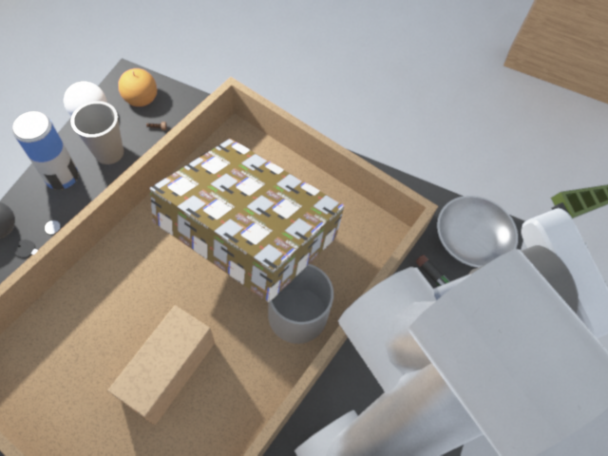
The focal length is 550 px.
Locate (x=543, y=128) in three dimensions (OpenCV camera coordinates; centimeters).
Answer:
(80.3, -33.2, 183.7)

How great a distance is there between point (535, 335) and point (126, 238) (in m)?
0.69

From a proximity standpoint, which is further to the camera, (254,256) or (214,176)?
(214,176)

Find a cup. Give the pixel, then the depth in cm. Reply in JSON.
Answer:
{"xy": [98, 123], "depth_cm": 88.7}

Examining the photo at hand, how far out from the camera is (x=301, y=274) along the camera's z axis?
2.529ft

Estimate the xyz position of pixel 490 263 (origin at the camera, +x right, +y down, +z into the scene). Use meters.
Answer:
(0.099, 0.019, 0.290)

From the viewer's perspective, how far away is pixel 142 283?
2.662 ft

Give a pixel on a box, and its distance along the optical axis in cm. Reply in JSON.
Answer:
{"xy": [163, 365], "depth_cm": 68.8}

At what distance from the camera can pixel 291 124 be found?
0.88m

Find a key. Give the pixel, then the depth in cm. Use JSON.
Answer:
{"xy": [25, 248], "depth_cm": 82.7}

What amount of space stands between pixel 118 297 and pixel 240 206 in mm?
243

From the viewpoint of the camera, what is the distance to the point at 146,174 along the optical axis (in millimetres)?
844

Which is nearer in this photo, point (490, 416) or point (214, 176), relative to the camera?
point (490, 416)

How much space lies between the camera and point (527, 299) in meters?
0.28

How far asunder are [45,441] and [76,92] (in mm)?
526

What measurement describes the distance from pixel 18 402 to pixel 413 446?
56.8 centimetres

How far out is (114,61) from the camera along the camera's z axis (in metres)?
1.86

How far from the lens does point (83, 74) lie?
6.006 ft

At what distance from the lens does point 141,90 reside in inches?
36.30
